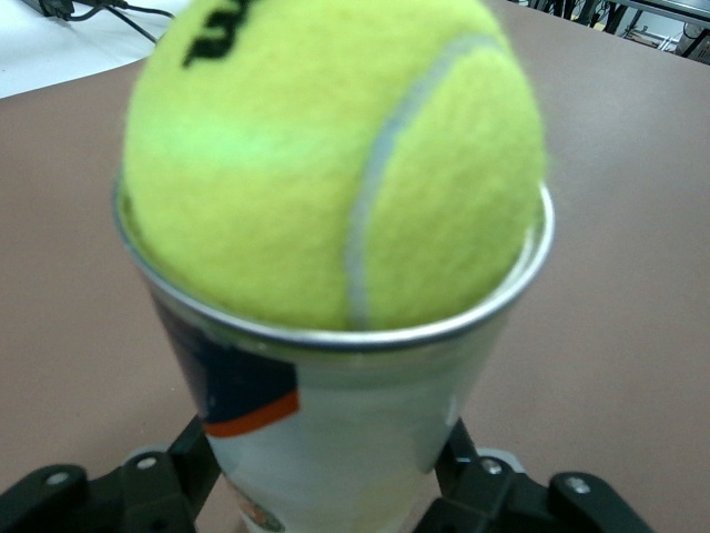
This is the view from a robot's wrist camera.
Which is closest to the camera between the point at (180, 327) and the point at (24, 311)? The point at (180, 327) is nearer.
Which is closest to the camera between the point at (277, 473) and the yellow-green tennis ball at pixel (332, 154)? The yellow-green tennis ball at pixel (332, 154) is nearer.
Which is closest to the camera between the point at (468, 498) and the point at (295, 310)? The point at (295, 310) is nearer.
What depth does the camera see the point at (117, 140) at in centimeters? 42.0 centimeters.
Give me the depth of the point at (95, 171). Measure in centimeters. Around 38.4 centimeters.
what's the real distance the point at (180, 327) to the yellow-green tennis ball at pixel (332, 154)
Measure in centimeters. About 3.5 centimeters, straight-line.
